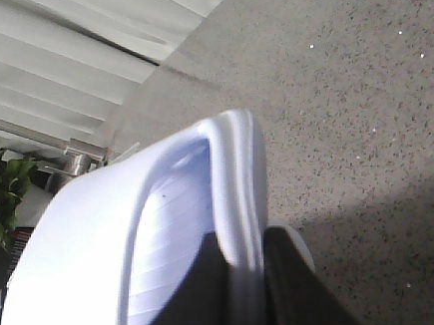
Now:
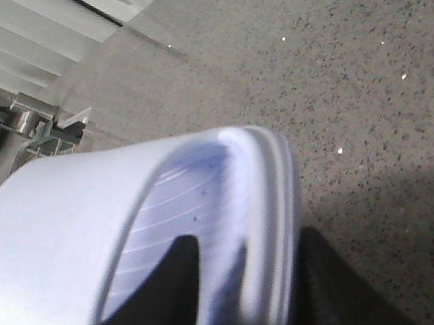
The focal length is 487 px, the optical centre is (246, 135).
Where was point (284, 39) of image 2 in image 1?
[312, 46]
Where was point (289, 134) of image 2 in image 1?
[327, 126]
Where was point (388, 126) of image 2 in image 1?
[413, 100]
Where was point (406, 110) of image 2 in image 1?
[427, 83]
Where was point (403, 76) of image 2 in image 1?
[421, 56]
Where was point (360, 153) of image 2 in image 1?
[391, 128]
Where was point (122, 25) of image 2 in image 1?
[159, 64]
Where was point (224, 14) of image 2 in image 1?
[254, 36]
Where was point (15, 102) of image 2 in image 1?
[68, 147]
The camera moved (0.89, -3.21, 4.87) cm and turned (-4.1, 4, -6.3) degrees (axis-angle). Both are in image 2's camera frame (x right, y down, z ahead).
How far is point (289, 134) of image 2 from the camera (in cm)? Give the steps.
Same point in image 1: (327, 126)
Lens distortion: small
Without the rotation = (327, 126) rotated by (4.1, -4, 6.3) degrees = (295, 98)
Parallax in y = 98 - 134 = -36 px
Pixels from centre = 98 - 135 = -37 px
Depth = (focal length × move down - pixels from centre × move ahead) / parallax = (487 × (-3.21) - (-37) × 4.87) / (-36) = (-1563.27 - (-180.19)) / (-36) = -1383.08 / (-36) = 38.4 cm
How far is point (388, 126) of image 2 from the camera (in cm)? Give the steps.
Same point in image 1: (413, 100)
Lens distortion: small
Without the rotation = (413, 100) rotated by (4.1, -4, 6.3) degrees = (381, 82)
Parallax in y = 82 - 126 = -44 px
Pixels from centre = 82 - 135 = -53 px
Depth = (focal length × move down - pixels from centre × move ahead) / parallax = (487 × (-3.21) - (-53) × 4.87) / (-44) = (-1563.27 - (-258.11)) / (-44) = -1305.16 / (-44) = 29.7 cm
